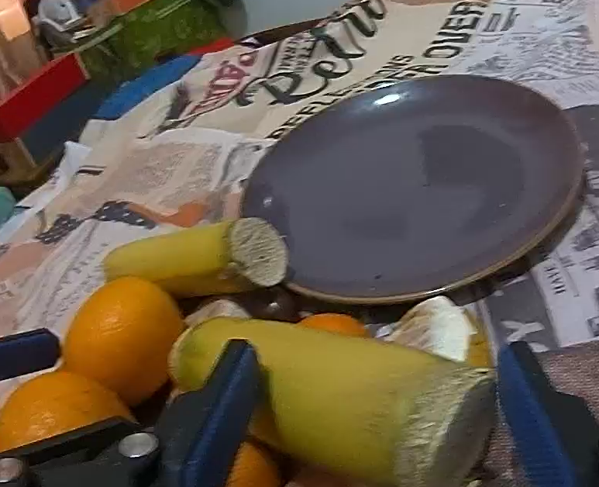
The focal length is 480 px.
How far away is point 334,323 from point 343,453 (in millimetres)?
75

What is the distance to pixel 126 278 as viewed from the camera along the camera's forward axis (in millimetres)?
215

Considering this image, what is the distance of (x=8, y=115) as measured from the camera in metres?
0.970

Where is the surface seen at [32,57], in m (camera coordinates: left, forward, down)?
(1.098, 1.609, -0.719)

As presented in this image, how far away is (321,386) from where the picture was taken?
0.112m

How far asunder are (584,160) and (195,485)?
0.802 feet

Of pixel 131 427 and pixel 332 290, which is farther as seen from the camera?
pixel 332 290

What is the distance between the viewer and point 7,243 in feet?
1.430

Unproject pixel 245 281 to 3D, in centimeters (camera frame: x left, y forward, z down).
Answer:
(2.3, 20.4, 1.6)

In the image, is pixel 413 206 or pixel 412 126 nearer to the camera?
pixel 413 206

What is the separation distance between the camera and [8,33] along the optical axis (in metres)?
1.505

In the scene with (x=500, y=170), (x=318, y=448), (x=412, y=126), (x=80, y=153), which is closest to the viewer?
(x=318, y=448)

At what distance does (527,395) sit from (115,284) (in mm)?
183

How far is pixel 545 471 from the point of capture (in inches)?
2.83

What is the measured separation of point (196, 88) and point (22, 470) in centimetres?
48.3

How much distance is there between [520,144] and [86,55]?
5.643 ft

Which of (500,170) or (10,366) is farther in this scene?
(500,170)

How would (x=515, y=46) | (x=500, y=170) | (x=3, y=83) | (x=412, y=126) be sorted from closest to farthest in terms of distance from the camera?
(x=500, y=170)
(x=412, y=126)
(x=515, y=46)
(x=3, y=83)

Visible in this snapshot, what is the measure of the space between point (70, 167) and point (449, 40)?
69.2cm

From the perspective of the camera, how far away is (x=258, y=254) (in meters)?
0.210

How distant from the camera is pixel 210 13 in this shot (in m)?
1.691

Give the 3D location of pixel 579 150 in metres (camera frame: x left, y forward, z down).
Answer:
(-0.141, 0.211, -0.048)

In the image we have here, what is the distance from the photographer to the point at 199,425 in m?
0.086
